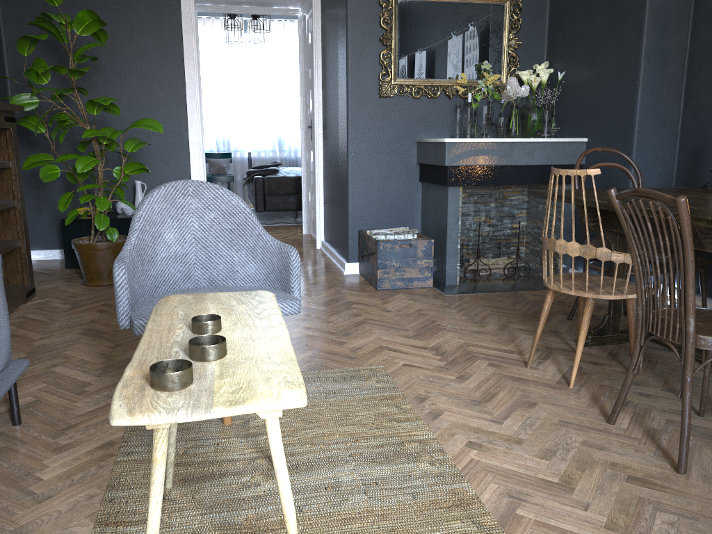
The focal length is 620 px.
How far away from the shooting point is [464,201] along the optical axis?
4.60 metres

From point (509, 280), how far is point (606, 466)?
2530mm

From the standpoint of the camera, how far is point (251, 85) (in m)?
9.54

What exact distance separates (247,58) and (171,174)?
528 cm

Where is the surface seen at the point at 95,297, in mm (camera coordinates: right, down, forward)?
(-1641, 128, 3885)

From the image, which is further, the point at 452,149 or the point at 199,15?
the point at 199,15

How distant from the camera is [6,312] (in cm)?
201

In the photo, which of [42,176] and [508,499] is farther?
[42,176]

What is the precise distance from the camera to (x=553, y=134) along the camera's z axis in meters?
4.30

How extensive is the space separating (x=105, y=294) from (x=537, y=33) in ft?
11.6

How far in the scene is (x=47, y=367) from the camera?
267 cm

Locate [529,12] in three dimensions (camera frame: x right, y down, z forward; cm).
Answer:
(125, -191, 445)

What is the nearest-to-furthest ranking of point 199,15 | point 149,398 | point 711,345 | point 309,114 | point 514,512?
point 149,398 < point 514,512 < point 711,345 < point 309,114 < point 199,15

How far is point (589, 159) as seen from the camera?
4079 millimetres

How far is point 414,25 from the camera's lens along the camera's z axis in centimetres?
428

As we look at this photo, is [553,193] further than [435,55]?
No

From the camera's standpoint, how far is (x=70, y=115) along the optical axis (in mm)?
4021

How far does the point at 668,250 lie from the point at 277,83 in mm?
8609

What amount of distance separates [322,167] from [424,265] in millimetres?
1830

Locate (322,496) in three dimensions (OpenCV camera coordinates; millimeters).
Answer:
(-90, 599, 1685)

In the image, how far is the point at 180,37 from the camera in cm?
504

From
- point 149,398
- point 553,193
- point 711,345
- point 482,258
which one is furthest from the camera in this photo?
point 482,258

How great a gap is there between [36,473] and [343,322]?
177 centimetres
